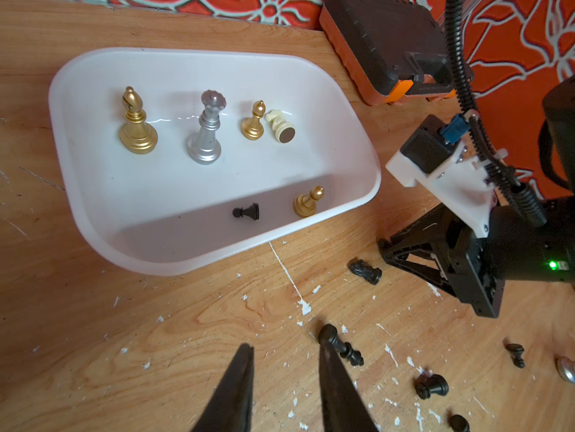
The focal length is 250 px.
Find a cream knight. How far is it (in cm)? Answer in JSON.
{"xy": [279, 124], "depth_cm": 27.8}
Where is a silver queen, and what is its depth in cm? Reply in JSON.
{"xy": [207, 129], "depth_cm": 20.9}
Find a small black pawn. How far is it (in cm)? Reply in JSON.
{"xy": [246, 211], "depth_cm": 23.2}
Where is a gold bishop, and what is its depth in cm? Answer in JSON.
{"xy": [137, 122], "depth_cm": 19.7}
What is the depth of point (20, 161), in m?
0.187
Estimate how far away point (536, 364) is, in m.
0.315
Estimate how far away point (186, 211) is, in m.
0.217
